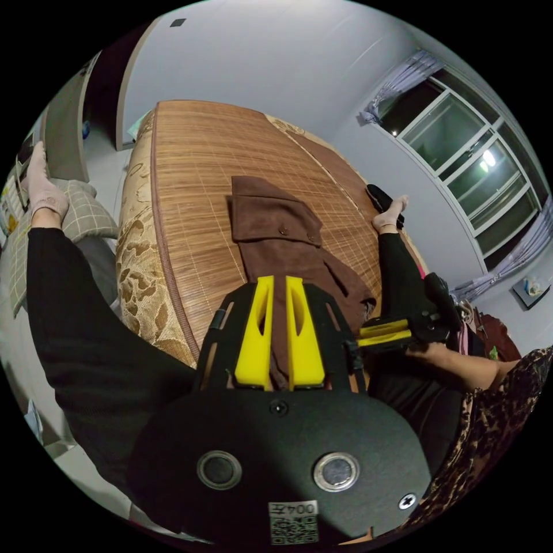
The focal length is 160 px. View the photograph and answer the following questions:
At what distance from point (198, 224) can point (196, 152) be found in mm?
307

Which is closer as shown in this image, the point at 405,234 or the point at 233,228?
the point at 233,228

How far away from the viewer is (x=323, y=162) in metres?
0.833

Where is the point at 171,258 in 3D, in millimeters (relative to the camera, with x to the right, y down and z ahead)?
(-170, -37, 223)

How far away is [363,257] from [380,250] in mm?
182

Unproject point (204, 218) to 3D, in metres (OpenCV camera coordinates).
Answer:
(-0.144, -0.124, 0.284)

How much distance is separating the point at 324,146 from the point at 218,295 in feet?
5.437

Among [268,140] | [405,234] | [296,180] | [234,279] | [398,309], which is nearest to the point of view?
[234,279]

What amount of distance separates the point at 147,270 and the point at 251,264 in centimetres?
17.8

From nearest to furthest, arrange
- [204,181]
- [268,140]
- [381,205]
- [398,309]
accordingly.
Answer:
[204,181]
[398,309]
[268,140]
[381,205]

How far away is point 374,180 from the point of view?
131.8cm

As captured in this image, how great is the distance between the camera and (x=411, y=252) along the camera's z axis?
3.201 feet

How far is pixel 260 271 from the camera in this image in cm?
28.9

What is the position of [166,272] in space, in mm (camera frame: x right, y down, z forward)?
(-169, -14, 210)

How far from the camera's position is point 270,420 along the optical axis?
0.139 feet

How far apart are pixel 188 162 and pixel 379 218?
0.863 m

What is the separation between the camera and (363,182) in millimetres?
1144

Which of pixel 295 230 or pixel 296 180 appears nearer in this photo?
pixel 295 230

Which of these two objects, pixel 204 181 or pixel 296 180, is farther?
pixel 296 180

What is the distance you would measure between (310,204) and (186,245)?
1.341 feet

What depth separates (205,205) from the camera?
29.7cm

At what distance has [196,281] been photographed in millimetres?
230

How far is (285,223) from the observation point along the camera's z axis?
0.356m
